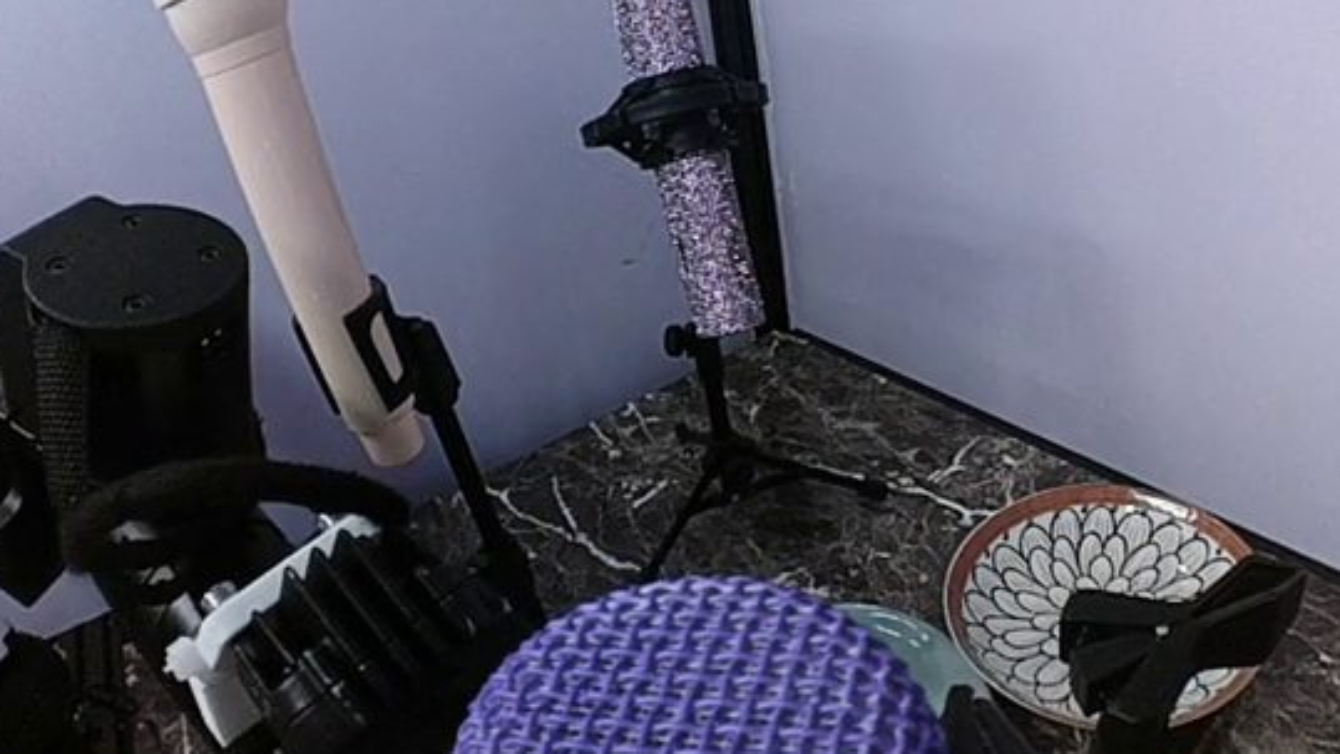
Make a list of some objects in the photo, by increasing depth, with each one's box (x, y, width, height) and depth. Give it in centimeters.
black microphone stand: [293, 276, 254, 351]; 35.3 cm
light green plate: [838, 602, 154, 112]; 45.4 cm
patterned ceramic plate: [945, 485, 308, 242]; 51.2 cm
black microphone stand: [639, 323, 249, 259]; 60.2 cm

